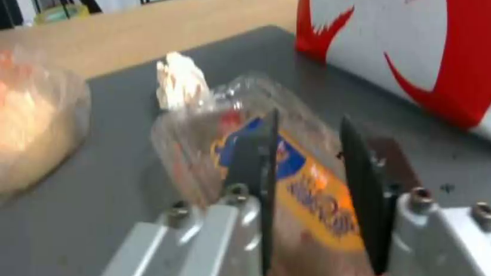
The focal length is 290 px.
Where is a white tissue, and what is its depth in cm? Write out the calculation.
Position in the image: (182, 83)
Edges: (158, 84), (203, 73)
Size in pixels = sqrt((203 - 158)**2 + (84 - 73)**2) = 46 px
Physical size ~ 4.2 cm
Depth = focal length * physical size / size in pixels = 290 * 4.2 / 46 = 26.5 cm
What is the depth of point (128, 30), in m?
0.480
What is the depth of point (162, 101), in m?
0.270
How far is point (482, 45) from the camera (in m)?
0.223
